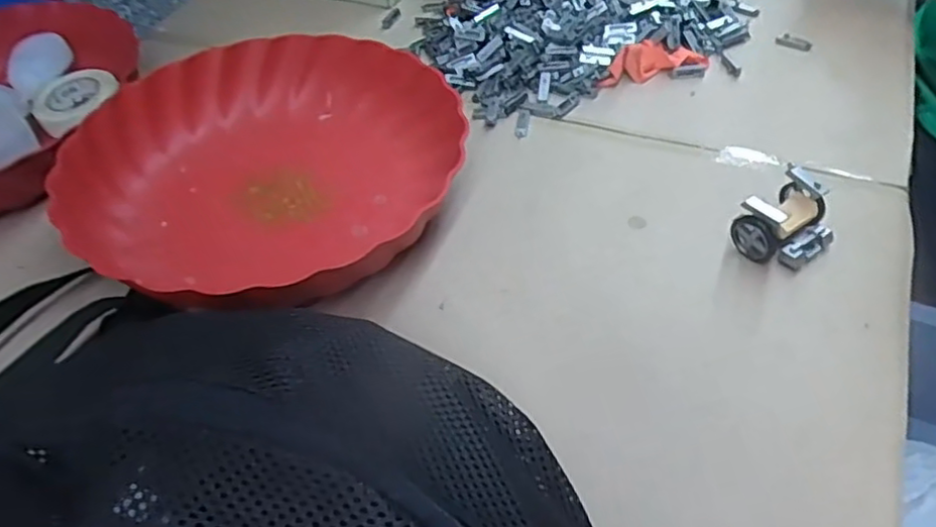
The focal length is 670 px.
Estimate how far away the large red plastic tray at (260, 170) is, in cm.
44.2
